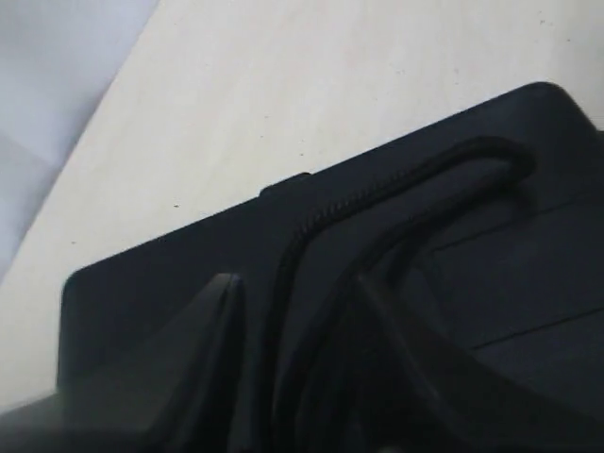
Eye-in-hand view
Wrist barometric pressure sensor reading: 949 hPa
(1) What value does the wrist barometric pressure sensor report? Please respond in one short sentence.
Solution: The wrist barometric pressure sensor reports 949 hPa.
(2) The point at (247, 368) is less than 39 centimeters from camera, true?
Solution: Yes
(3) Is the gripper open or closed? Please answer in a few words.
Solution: The gripper is open.
(4) I want to know how far the case near (171, 274) is from the camera.
Solution: 22.7 centimeters
(5) i need the depth for the point at (446, 124)
Solution: 21.1 centimeters
(6) Work out how far the point at (247, 368) is from the case near (171, 274).
Solution: 6.6 centimeters
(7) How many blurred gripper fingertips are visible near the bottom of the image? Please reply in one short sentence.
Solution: Two blurred gripper fingertips are visible.
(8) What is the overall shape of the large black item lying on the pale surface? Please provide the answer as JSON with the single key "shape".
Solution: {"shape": "rectangular with rounded corners"}
